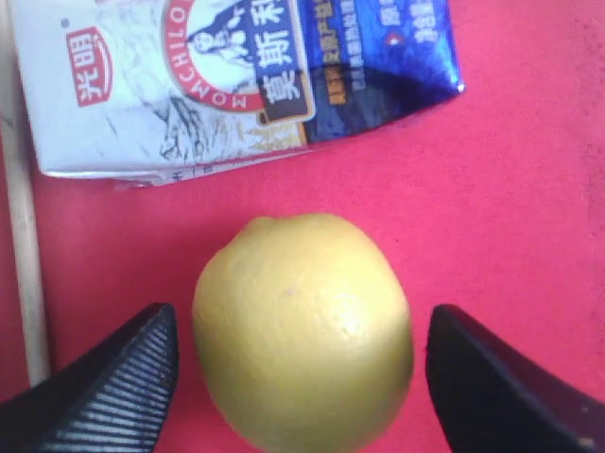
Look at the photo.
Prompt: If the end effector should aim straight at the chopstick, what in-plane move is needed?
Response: left 91 mm, up 45 mm

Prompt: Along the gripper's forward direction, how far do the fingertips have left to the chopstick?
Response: 51 mm

